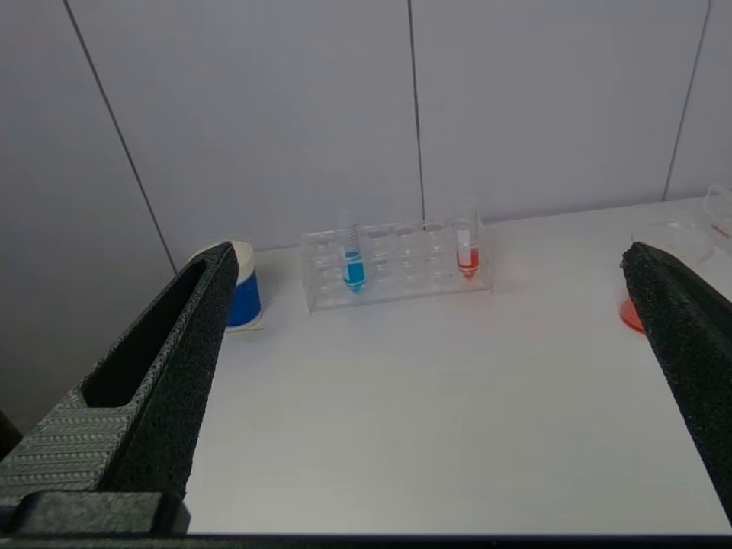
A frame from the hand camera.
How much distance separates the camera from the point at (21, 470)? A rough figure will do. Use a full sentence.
In this image, the depth of the point at (21, 470) is roughly 7 cm.
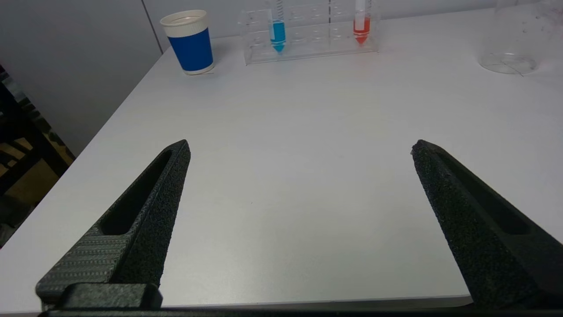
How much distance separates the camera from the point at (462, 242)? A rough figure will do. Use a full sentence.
In this image, the depth of the point at (462, 242) is roughly 9 cm.
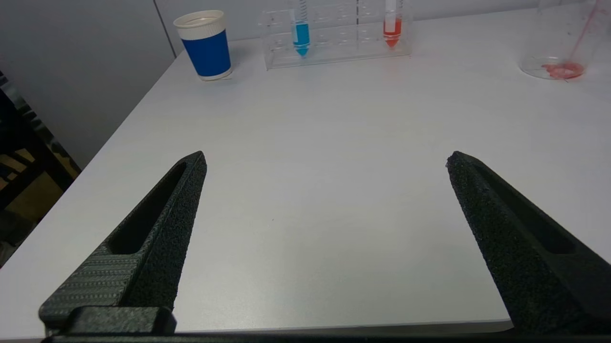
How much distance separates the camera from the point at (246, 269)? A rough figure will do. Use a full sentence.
In this image, the depth of the point at (246, 269) is roughly 24 cm.
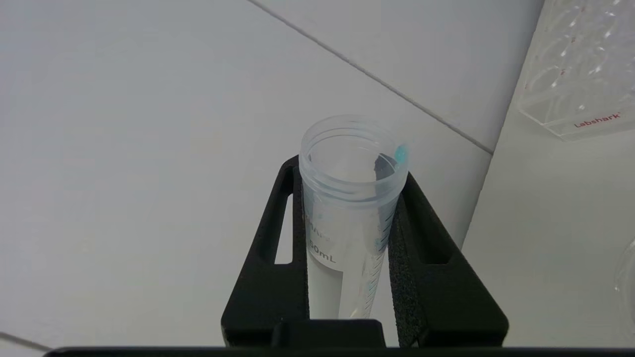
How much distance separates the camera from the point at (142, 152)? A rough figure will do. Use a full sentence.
In this image, the depth of the point at (142, 152) is roughly 33 cm.
